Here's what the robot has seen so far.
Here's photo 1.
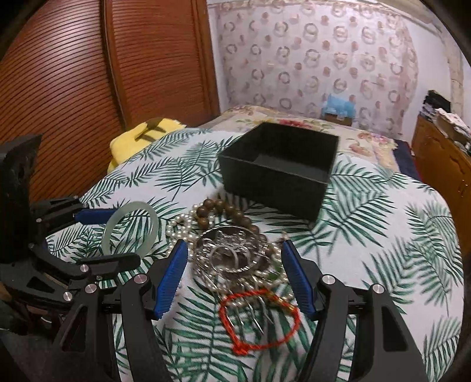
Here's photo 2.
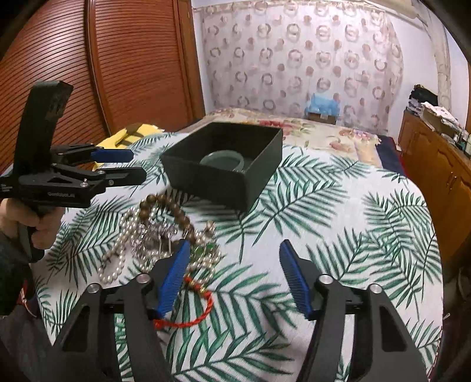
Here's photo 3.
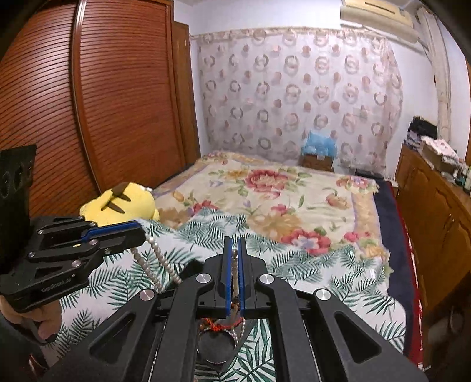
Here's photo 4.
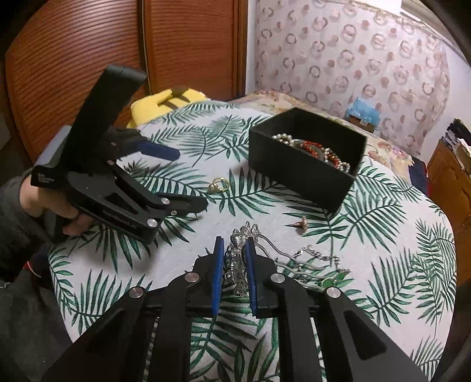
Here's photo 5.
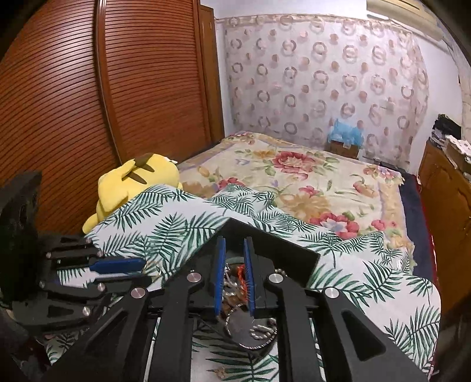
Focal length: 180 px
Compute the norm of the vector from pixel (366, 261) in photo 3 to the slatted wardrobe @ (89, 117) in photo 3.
1.371 m.
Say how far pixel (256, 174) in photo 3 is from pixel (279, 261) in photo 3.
0.740 m.
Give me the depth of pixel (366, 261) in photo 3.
0.534 m.
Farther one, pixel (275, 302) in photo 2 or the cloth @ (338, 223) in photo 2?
The cloth @ (338, 223) in photo 2.
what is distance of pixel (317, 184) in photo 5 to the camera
0.872 m.
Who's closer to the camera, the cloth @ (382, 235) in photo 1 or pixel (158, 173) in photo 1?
The cloth @ (382, 235) in photo 1.
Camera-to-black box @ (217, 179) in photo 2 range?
0.191 m.
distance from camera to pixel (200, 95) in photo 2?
2.069 m.
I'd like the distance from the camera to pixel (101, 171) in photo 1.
0.731 m.
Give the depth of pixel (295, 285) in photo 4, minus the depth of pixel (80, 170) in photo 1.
-0.553 m.
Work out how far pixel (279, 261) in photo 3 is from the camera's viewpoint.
0.585 m.
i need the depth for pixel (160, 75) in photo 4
0.716 m.
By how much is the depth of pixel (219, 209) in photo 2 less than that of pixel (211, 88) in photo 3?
1.663 m.
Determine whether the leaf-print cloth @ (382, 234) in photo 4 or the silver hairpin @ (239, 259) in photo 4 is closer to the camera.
The silver hairpin.
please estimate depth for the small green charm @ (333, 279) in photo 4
0.134 m.
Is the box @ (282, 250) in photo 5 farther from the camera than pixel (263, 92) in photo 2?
Nope.
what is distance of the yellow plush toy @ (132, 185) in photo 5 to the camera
0.609 m.
